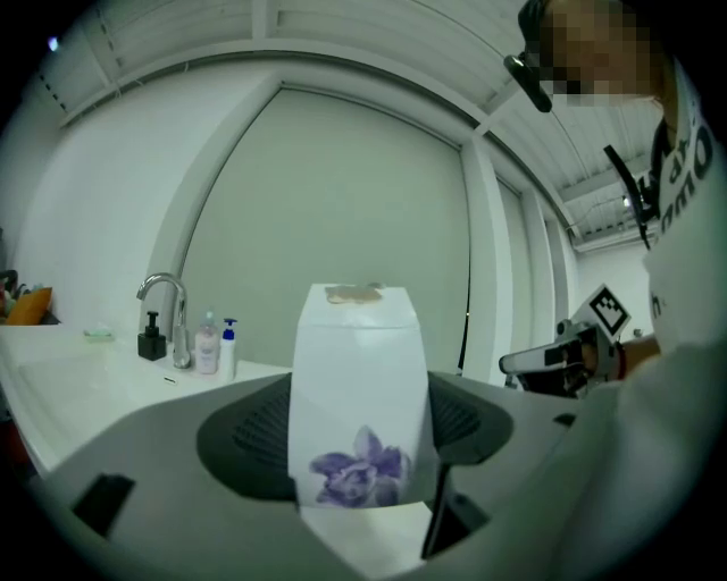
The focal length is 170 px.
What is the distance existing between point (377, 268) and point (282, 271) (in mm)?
432

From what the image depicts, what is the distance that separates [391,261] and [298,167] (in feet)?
2.247

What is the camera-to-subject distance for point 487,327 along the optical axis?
33.49 inches

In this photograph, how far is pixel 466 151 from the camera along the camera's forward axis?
3.618ft

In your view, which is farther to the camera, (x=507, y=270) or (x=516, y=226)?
(x=516, y=226)

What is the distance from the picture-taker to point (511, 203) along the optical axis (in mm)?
1339

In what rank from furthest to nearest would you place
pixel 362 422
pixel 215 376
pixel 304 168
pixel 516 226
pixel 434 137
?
pixel 516 226 > pixel 434 137 > pixel 304 168 > pixel 215 376 > pixel 362 422

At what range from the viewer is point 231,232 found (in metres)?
0.616

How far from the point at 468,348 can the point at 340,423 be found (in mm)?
1142

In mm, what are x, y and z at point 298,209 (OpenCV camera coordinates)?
(-293, -374, 719)

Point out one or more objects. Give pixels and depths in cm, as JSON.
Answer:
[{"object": "carton", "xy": [357, 363], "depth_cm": 7.8}]

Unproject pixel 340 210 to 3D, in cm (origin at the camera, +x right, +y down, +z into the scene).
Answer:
(-10.5, -38.8, 78.1)

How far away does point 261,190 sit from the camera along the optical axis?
670 millimetres

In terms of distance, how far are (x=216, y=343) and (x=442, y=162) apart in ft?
5.477

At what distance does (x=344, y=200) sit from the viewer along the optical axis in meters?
0.792

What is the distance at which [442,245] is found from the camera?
96.3cm

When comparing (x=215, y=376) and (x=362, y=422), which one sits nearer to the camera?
(x=362, y=422)

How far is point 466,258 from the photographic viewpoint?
102.6 cm
